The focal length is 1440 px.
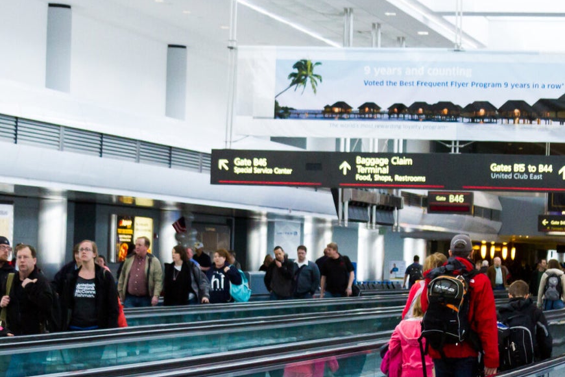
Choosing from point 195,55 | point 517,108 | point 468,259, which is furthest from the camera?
point 195,55

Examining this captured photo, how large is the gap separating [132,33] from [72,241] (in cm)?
539

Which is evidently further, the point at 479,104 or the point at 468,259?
the point at 479,104

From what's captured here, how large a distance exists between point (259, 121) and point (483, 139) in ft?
10.5

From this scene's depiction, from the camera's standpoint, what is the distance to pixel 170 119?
30.2m

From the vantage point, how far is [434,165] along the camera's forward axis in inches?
858

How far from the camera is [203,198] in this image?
30.9m

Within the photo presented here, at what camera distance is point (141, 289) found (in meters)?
16.9

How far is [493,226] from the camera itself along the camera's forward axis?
182 ft

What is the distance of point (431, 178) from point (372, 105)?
2124 millimetres

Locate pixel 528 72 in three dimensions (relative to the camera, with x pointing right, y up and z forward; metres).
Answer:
(3.39, 1.59, 19.70)

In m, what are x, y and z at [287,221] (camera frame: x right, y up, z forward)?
(0.15, -0.94, 41.24)

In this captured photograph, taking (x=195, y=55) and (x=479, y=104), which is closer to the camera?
(x=479, y=104)

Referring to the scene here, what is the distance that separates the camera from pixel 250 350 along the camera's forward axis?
10727 millimetres

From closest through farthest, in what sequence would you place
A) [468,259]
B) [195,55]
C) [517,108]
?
1. [468,259]
2. [517,108]
3. [195,55]

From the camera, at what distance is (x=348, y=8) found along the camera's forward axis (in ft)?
84.8

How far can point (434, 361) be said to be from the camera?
9859 mm

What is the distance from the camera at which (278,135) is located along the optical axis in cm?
2073

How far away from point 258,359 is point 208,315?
8650 millimetres

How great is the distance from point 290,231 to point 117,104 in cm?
1167

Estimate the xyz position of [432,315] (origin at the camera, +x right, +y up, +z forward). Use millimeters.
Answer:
(998, -841, 9601)

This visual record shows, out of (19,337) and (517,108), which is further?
(517,108)

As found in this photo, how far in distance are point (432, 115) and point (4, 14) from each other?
1103 cm
